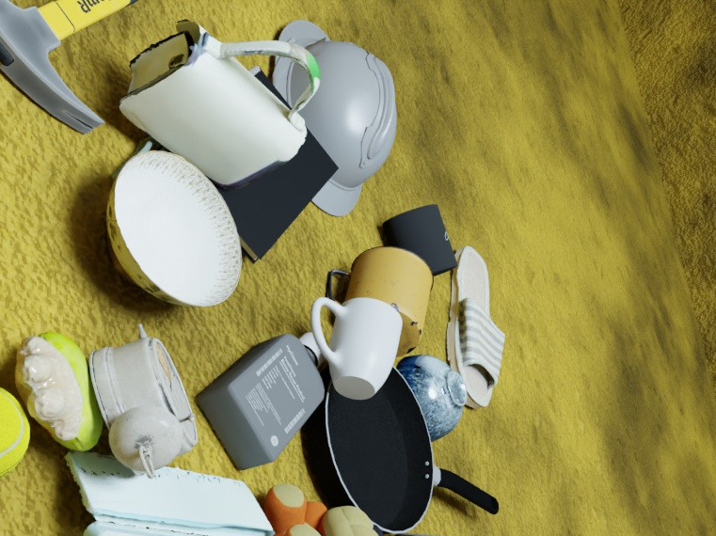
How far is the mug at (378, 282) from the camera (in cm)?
101.5
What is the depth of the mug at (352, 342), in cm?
88.7
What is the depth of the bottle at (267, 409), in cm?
85.0
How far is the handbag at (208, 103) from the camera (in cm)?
78.6
